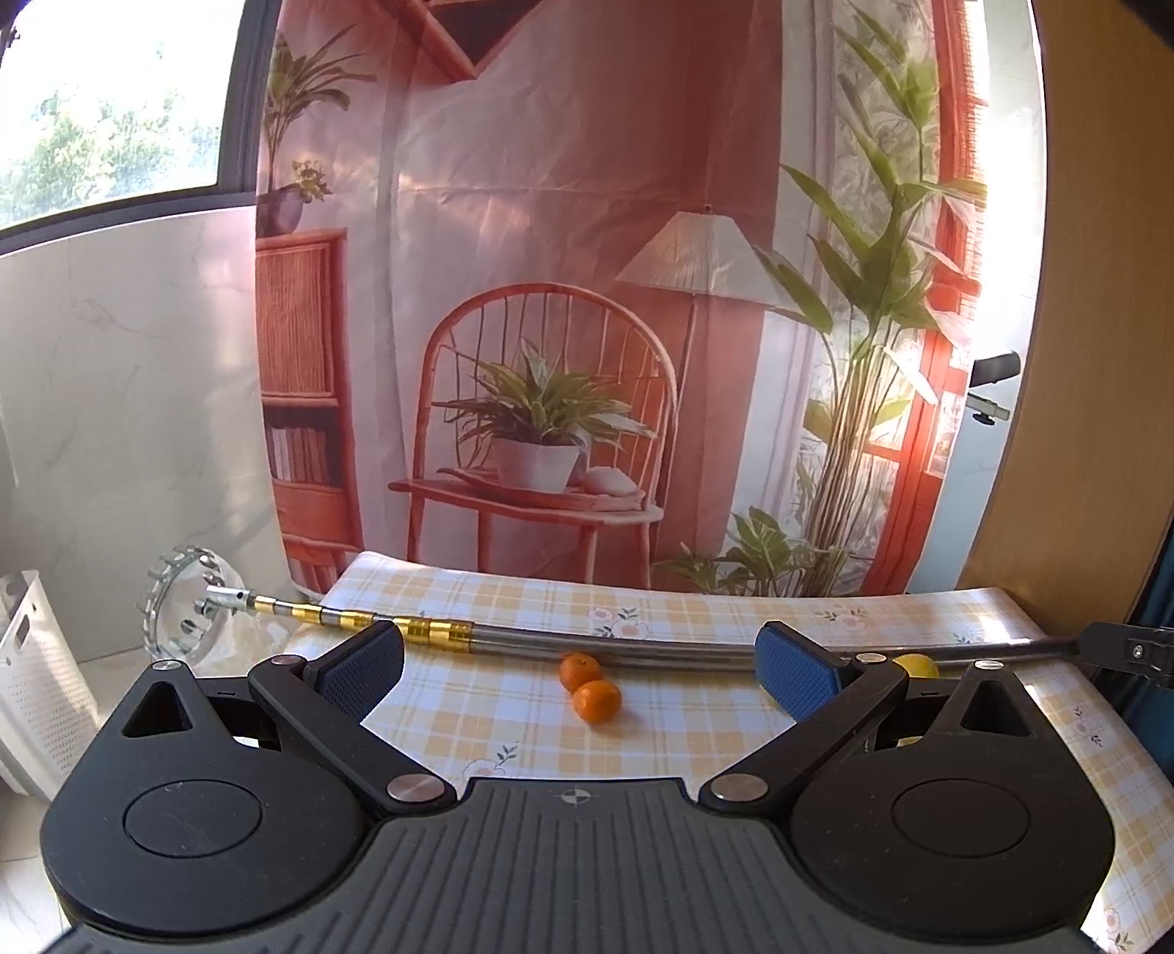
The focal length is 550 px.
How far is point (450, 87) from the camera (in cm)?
64.4
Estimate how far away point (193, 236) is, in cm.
82.9
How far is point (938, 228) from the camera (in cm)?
64.9
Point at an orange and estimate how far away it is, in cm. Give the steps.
Position in the image: (596, 700)
Opposite edges: (575, 712), (618, 690)
Span in the image = √((618 − 575)² + (712 − 690)²) = 48 px
Actual span ≈ 3.9 cm
Distance from the camera = focal length × actual span / span in the image = 550 × 3.9 / 48 = 44.7 cm
